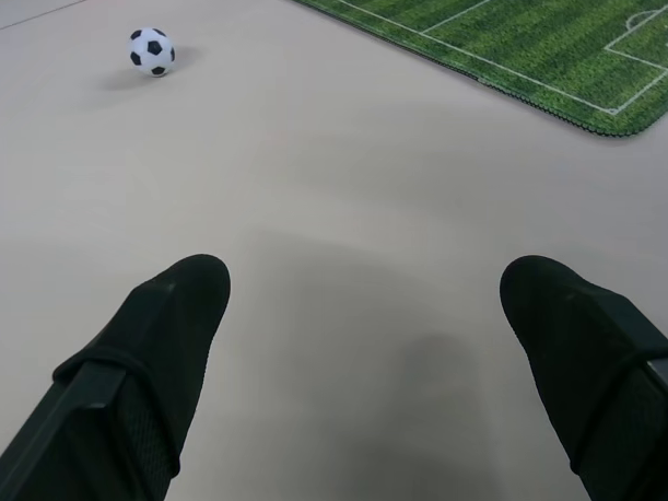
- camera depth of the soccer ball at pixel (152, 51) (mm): 241
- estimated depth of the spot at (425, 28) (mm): 238
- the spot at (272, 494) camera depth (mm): 91
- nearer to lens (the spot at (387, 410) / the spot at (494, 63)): spot at (387, 410)
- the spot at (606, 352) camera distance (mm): 66
